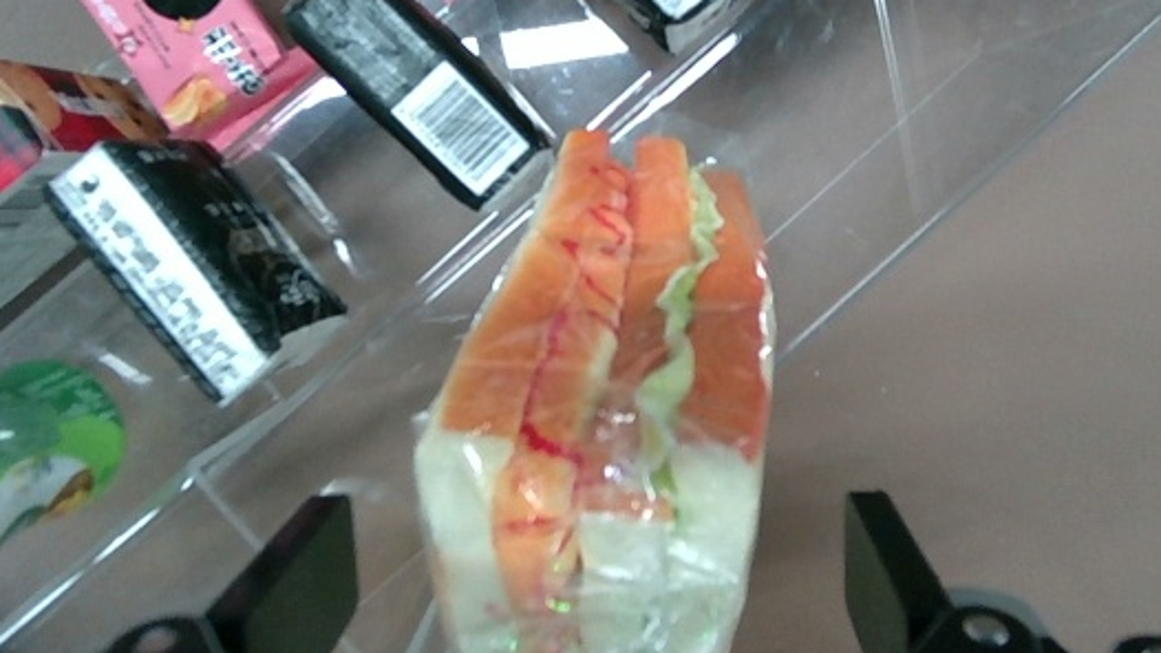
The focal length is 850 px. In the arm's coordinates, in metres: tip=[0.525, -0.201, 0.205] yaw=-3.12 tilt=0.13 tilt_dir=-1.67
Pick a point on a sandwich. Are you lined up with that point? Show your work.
Sandwich: pixel (601, 459)
Where the gripper would land: (607, 502)
Error right in the picture: about 0.002 m
Error up in the picture: about 0.019 m
Picture right, in the arm's axes = (cos(yaw), sin(yaw)) = (cos(-3.12), sin(-3.12)) = (-1.000, -0.022)
Picture up, in the arm's axes = (-sin(yaw), cos(yaw)) = (0.022, -1.000)
Move = error right * picture right + error up * picture up = 0.002 * (-1.000, -0.022) + 0.019 * (0.022, -1.000) = (-0.002, -0.019) m
Target = tip + move = (0.525, -0.201) + (-0.002, -0.019) = (0.523, -0.220) m
Distance to move = sqrt((-0.002)^2 + (-0.019)^2) = 0.019 m
Lined up (within 0.02 m)? 0.019 < 0.02, so yes
